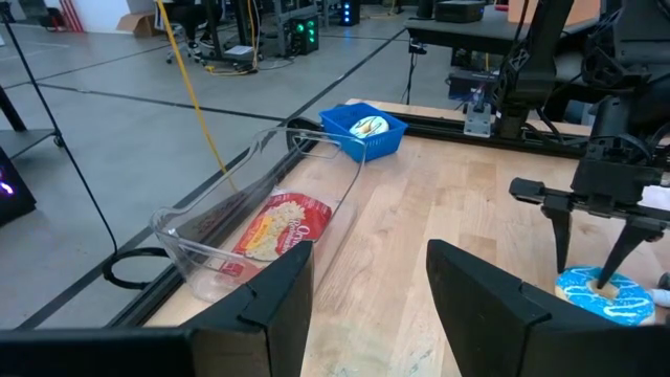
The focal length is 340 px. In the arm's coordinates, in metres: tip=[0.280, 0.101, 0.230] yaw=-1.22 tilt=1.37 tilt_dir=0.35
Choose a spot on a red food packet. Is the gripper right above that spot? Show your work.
Red food packet: pixel (291, 219)
Spot straight below the gripper: below the image
Offset right in the image: about -0.076 m
Offset up in the image: about 0.286 m
Image right, in the arm's axes = (cos(yaw), sin(yaw)) = (cos(-1.22), sin(-1.22)) = (0.344, -0.939)
Image up, in the arm's axes = (-sin(yaw), cos(yaw)) = (0.939, 0.344)
Move = offset right * image right + offset up * image up = -0.076 * (0.344, -0.939) + 0.286 * (0.939, 0.344) = (0.242, 0.170) m
Target = tip + move = (0.280, 0.101) + (0.242, 0.170) = (0.522, 0.271) m
Length of the move = sqrt(0.242^2 + 0.170^2) = 0.296 m
Lined up (within 0.02 m)? 0.296 >= 0.02, so no
